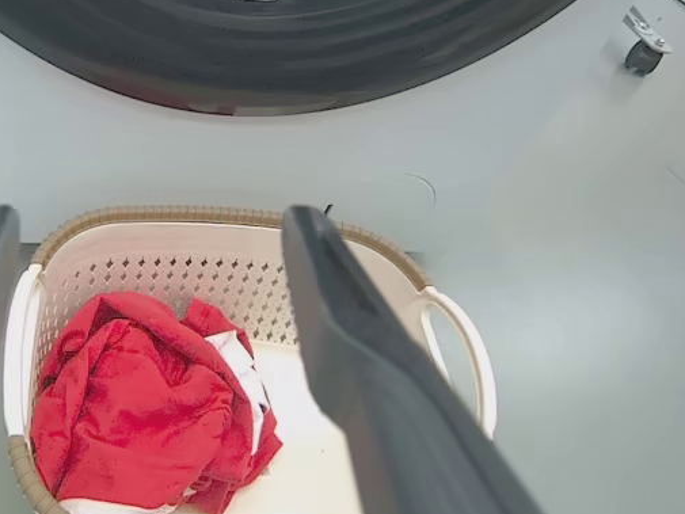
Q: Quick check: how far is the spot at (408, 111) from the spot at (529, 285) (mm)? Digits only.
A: 324
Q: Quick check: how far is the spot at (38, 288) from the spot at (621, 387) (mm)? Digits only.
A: 580
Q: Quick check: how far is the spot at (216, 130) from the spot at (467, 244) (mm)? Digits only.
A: 383
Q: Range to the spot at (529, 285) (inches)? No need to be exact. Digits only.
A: 31
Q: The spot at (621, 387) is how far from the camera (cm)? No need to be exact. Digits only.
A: 75
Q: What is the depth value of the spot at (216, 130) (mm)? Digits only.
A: 497
